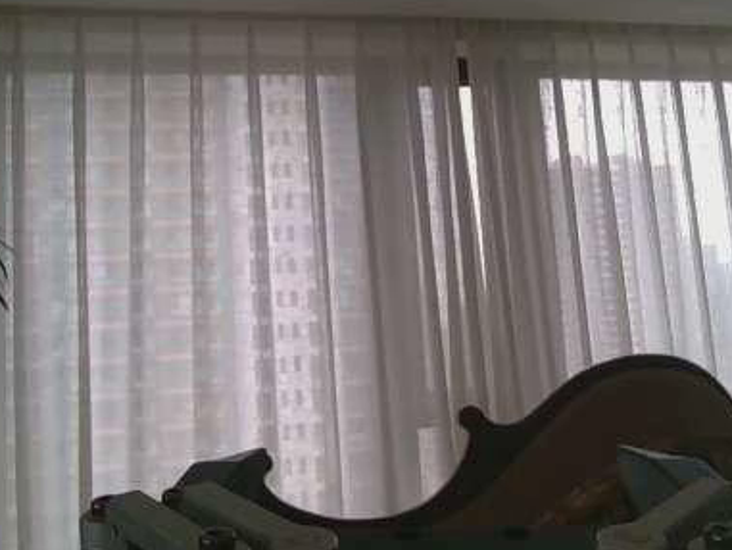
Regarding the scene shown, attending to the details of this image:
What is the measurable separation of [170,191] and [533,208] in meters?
1.27

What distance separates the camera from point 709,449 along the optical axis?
175.8 cm

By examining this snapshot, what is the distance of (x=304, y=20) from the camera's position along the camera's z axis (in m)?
2.71

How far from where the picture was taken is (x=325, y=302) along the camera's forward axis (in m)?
2.56

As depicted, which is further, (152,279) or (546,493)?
(152,279)

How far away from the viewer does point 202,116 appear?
2.60m

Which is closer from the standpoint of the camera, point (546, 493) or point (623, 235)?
point (546, 493)

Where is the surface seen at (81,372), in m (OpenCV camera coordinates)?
(-0.885, 0.303, 2.398)

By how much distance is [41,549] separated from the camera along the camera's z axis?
2.30 metres

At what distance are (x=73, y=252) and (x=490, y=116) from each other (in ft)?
4.98

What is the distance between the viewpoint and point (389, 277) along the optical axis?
8.546ft

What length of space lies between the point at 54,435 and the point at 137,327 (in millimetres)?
407

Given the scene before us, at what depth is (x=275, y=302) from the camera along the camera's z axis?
8.295 feet

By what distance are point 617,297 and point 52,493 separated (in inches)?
78.96

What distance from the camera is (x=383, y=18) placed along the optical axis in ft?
9.04

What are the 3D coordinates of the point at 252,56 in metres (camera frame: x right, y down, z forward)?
(-0.390, -0.755, 2.656)

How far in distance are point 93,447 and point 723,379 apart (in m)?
2.18

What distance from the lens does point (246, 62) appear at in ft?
8.69

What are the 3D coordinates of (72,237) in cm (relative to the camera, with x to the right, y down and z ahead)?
(-93.9, -11.9, 247.0)

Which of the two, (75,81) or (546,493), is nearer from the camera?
(546,493)

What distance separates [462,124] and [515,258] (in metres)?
0.53
